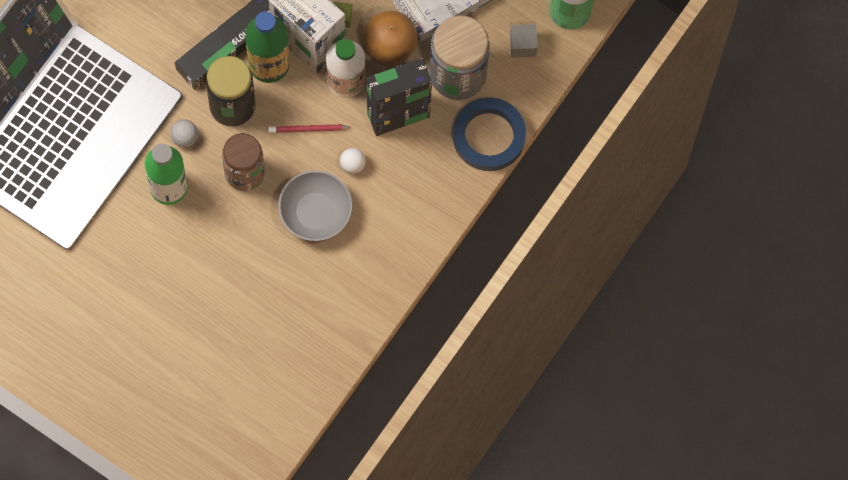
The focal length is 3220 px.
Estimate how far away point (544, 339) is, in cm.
530.9
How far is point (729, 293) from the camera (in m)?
5.651
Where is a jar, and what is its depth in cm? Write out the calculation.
Position in the image: (243, 162)
Edge pixels: (223, 164), (263, 160)
Apparent span = sqrt((263 - 223)^2 + (164 - 160)^2) = 40 px
Real span: about 6.0 cm
Distance = focal length * real span / apparent span = 3220 * 6.0 / 40 = 483.0 cm
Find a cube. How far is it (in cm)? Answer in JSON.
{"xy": [523, 40], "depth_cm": 498.1}
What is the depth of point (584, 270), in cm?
522.4
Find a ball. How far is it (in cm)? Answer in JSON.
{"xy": [184, 133], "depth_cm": 492.6}
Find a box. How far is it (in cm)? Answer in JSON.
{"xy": [399, 97], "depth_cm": 483.4}
